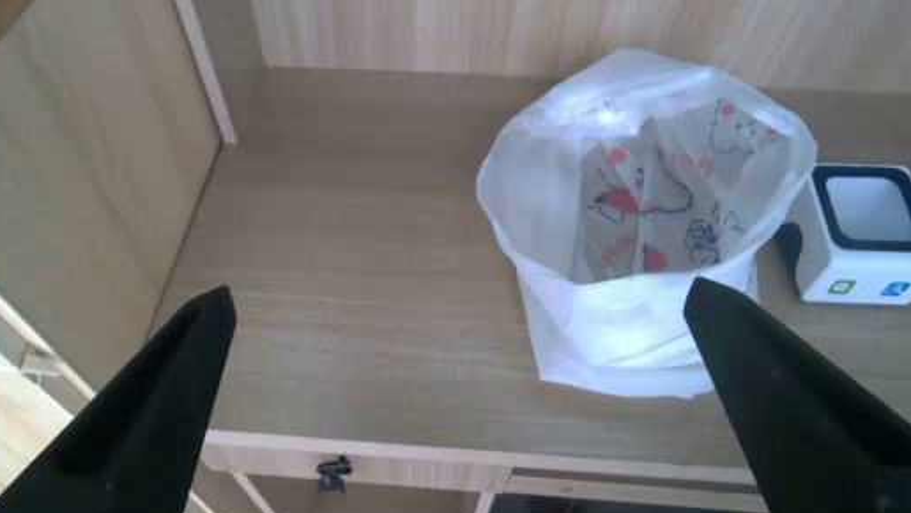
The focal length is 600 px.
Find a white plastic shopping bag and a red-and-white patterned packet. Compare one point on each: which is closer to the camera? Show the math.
White plastic shopping bag: pixel (614, 317), depth ≈ 39.4 cm
Red-and-white patterned packet: pixel (643, 193), depth ≈ 57.1 cm
Compare the depths: 39.4 < 57.1
Closer: white plastic shopping bag
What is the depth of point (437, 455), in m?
0.444
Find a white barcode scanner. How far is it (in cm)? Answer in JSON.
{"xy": [867, 229], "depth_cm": 47.9}
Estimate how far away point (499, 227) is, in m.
0.471
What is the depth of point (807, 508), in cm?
9.1
